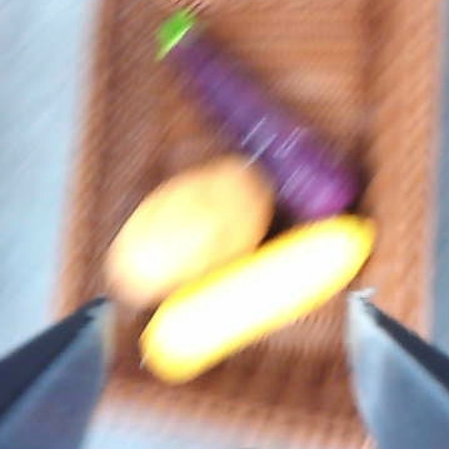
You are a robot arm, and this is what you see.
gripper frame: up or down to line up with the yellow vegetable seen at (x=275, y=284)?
In gripper coordinates, the vertical direction toward the yellow vegetable seen at (x=275, y=284) is down.
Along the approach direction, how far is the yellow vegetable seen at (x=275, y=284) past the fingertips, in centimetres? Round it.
The remaining forward travel before the fingers are even with the yellow vegetable seen at (x=275, y=284) is 14 cm.
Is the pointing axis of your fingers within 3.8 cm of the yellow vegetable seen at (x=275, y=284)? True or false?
false
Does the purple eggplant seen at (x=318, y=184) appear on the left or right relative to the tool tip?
Compared with the jaws, the purple eggplant seen at (x=318, y=184) is off to the right.
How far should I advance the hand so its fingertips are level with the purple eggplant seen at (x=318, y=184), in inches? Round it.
Along the gripper's pointing direction, the purple eggplant seen at (x=318, y=184) lies ahead of the fingertips by 6 in.
